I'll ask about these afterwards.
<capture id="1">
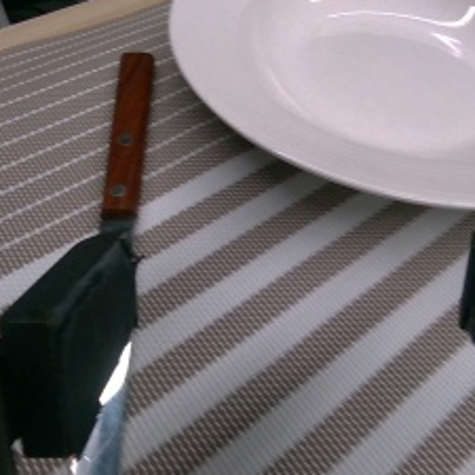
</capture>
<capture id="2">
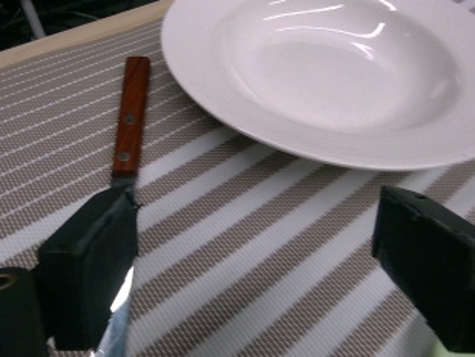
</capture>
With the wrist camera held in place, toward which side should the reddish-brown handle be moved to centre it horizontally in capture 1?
right
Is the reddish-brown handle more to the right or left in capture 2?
left
